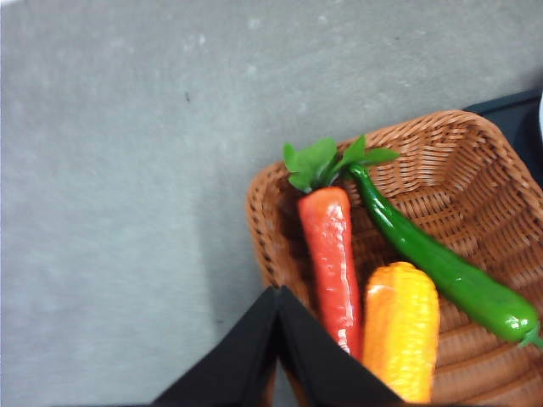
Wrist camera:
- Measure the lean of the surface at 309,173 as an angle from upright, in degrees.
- approx. 81 deg
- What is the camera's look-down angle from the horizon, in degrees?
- approx. 62 deg
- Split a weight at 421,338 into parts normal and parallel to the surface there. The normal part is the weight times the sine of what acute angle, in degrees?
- approx. 60 deg
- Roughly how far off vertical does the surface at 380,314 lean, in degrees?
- approx. 48 deg
